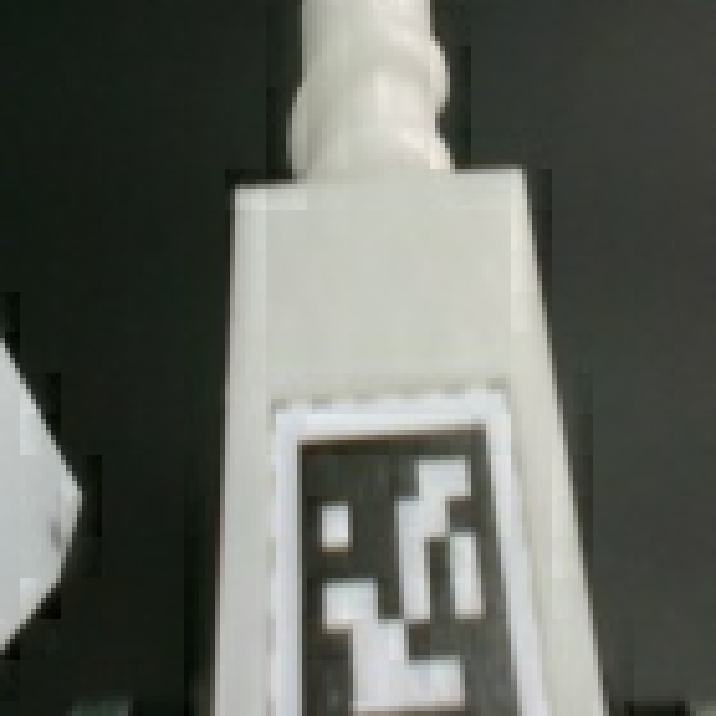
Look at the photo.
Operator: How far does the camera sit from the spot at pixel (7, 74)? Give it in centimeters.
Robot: Its depth is about 19.3 cm.
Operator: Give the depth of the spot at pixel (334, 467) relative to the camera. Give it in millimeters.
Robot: That's 82 mm.
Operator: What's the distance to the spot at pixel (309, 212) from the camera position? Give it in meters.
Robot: I'd estimate 0.092 m.
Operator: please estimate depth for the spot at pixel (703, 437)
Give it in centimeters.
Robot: That's 16.3 cm.
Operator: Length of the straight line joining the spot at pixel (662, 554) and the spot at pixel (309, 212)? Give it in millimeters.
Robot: Estimated: 93 mm.
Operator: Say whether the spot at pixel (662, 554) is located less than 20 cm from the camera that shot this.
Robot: yes
